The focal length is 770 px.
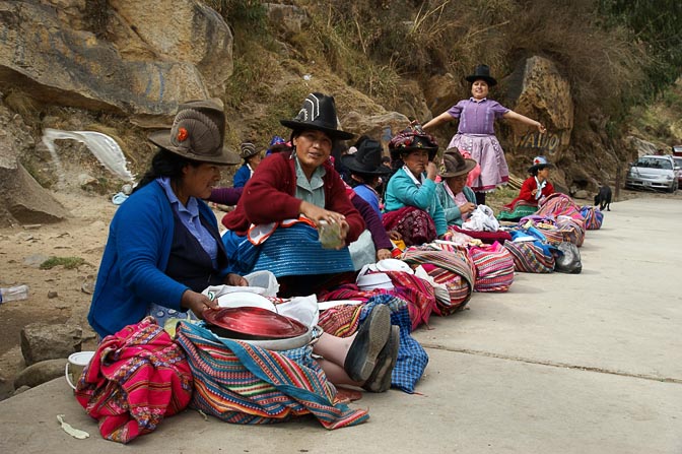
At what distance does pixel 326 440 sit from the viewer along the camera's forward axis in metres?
2.84

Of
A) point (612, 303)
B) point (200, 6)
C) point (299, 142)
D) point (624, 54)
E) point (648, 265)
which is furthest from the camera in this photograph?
point (624, 54)

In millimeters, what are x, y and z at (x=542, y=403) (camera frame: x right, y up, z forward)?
(890, -780, 3404)

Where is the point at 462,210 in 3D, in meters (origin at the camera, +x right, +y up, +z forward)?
(1.11, 0.15, 7.02)

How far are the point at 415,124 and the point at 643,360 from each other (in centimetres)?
324

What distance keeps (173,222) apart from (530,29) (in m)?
19.0

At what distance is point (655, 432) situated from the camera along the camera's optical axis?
3.12 metres

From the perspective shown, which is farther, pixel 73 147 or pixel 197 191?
pixel 73 147

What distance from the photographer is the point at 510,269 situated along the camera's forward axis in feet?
20.2

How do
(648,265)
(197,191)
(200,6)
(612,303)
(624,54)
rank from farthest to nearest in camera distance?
1. (624,54)
2. (200,6)
3. (648,265)
4. (612,303)
5. (197,191)

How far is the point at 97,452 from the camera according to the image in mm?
2631

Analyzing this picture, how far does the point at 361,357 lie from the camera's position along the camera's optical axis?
321 centimetres

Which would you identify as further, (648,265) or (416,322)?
(648,265)

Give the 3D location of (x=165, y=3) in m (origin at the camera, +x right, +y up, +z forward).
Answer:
(-2.37, 3.03, 10.45)

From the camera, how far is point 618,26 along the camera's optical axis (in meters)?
21.9

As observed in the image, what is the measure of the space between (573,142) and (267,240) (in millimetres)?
20786

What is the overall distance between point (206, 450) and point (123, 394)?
1.24 feet

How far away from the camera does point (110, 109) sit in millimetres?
9586

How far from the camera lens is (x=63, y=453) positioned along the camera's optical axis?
2609 millimetres

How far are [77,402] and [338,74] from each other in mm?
12694

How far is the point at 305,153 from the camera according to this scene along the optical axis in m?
4.20

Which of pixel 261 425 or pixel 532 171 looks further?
pixel 532 171

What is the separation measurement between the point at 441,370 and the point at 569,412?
75 cm
